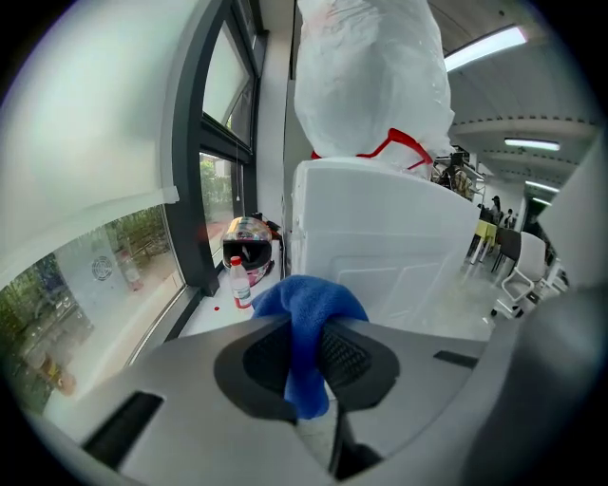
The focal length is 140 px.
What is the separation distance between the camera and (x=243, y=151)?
0.910 m

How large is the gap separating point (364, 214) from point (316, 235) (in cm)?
4.4

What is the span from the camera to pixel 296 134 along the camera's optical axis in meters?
1.108

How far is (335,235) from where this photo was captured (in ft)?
0.385

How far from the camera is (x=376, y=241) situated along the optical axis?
4.82 inches

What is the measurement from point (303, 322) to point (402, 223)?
0.122 metres

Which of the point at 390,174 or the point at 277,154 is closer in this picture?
the point at 390,174

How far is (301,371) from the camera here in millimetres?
91

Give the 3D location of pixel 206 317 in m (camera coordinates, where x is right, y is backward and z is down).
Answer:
(-0.362, -0.443, 0.281)

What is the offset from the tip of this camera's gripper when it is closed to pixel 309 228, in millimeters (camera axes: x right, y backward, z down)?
(-3, -4, -65)

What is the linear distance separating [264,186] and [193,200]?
36.91 inches

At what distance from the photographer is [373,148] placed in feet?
0.495

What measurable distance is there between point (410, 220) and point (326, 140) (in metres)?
0.157

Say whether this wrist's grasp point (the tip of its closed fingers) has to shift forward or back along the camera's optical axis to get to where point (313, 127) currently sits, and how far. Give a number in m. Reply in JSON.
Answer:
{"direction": "forward", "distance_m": 0.066}

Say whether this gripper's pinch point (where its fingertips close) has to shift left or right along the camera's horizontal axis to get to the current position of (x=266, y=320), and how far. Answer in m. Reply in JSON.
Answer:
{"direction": "left", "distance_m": 0.033}

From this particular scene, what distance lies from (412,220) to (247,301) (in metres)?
0.522

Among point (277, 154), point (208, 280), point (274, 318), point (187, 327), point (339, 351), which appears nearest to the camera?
point (339, 351)

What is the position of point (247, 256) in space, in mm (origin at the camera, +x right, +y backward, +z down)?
(-270, -667, 68)

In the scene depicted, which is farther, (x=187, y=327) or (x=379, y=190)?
(x=187, y=327)

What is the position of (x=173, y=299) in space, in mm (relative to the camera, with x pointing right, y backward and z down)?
(-499, -419, 219)

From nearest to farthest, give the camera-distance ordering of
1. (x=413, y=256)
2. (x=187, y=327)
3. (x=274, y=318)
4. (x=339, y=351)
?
1. (x=339, y=351)
2. (x=274, y=318)
3. (x=413, y=256)
4. (x=187, y=327)

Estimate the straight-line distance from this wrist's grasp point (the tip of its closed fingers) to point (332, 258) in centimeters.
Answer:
4.5

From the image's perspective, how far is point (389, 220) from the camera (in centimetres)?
11.8

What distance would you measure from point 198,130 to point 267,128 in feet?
3.152

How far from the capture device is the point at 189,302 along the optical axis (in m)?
0.435

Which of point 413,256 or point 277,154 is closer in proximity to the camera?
point 413,256

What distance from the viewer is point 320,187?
103 mm
